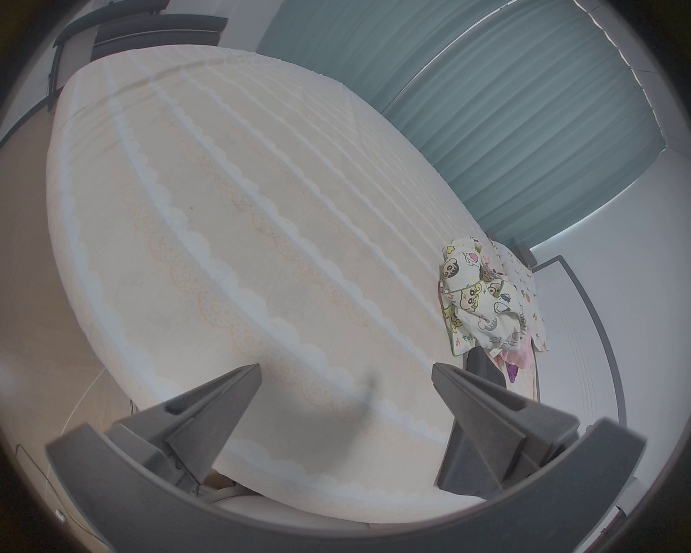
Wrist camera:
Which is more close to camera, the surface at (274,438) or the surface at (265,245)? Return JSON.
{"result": "surface at (274,438)"}
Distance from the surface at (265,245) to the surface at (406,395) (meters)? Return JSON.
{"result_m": 0.189}
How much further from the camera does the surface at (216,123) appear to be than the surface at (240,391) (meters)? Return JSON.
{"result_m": 0.091}
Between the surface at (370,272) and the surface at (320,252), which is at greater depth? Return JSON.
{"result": "surface at (370,272)"}
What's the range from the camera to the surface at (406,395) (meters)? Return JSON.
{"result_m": 0.160}
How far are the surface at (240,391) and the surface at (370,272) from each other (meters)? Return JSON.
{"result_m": 0.165}
